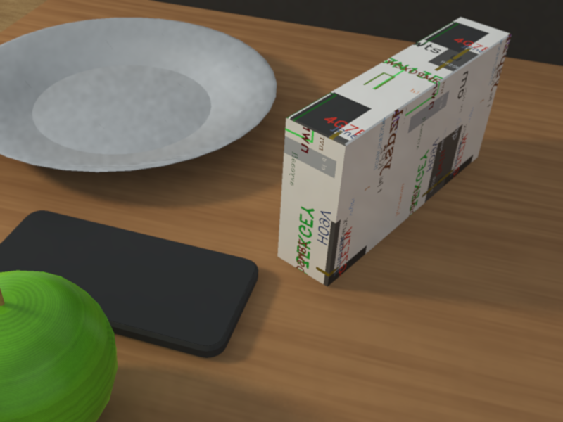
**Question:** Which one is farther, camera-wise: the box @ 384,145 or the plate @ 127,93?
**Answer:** plate

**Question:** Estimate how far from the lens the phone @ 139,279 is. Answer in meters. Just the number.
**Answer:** 0.37

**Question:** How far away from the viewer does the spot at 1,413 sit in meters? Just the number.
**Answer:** 0.25

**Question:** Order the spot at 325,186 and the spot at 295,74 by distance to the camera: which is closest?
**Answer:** spot at 325,186

